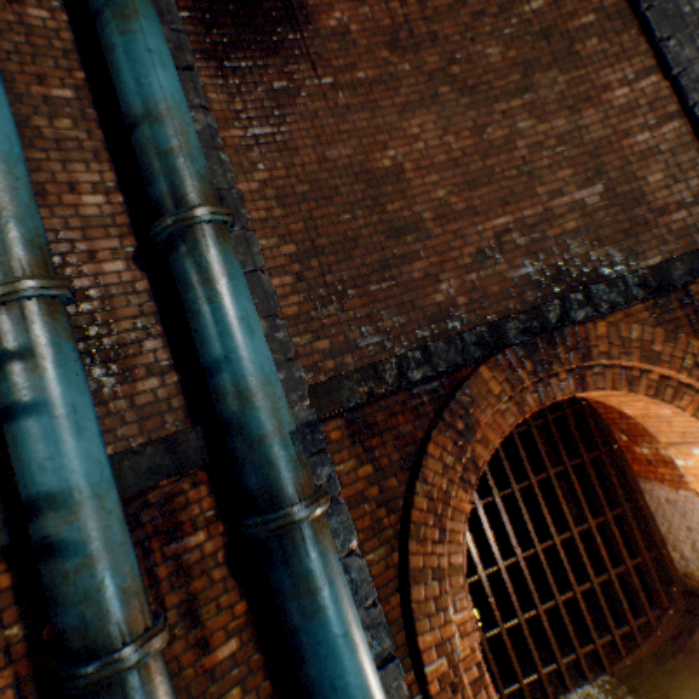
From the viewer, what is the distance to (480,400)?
5248mm

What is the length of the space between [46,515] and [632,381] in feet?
17.3

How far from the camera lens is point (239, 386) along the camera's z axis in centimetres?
378

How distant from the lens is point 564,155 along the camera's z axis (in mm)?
5864

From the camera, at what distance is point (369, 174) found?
5.41m

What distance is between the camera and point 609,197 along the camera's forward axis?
19.2 feet

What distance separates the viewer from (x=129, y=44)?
3.90m

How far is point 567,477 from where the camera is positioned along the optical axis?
27.9 feet

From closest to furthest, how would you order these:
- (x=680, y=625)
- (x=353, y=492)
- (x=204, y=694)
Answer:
1. (x=204, y=694)
2. (x=353, y=492)
3. (x=680, y=625)

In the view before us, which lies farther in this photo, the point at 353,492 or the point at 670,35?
the point at 670,35

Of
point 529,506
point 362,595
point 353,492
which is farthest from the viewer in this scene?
point 529,506

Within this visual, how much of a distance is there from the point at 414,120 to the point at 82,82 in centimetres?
319

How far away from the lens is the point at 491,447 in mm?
5384

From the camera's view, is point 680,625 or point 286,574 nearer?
point 286,574

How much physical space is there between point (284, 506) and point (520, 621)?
18.7ft

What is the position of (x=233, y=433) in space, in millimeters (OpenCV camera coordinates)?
(-791, 555, 3814)

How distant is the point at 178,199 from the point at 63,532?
223 centimetres

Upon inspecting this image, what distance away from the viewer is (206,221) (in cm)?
385

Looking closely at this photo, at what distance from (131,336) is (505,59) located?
4.90 m

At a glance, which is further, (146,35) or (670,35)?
(670,35)

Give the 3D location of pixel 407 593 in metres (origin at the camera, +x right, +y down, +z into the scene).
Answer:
(0.45, 1.91, 4.64)

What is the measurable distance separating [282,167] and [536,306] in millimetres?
2822

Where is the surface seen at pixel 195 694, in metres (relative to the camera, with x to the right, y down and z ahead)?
(-0.98, 2.15, 3.70)
